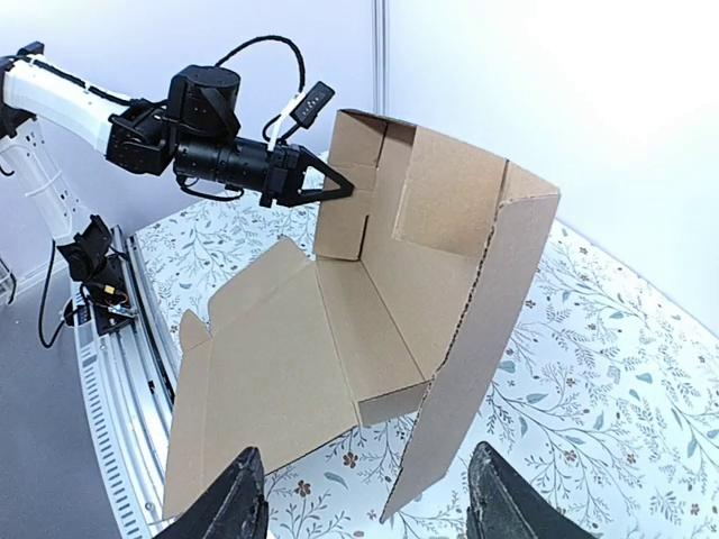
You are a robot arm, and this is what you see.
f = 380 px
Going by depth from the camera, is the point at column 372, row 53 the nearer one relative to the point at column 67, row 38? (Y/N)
N.
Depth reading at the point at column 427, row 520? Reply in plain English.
Around 342 mm.
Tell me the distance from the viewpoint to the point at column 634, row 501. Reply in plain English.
318 mm or so.
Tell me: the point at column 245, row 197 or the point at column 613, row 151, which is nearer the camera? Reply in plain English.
The point at column 613, row 151.
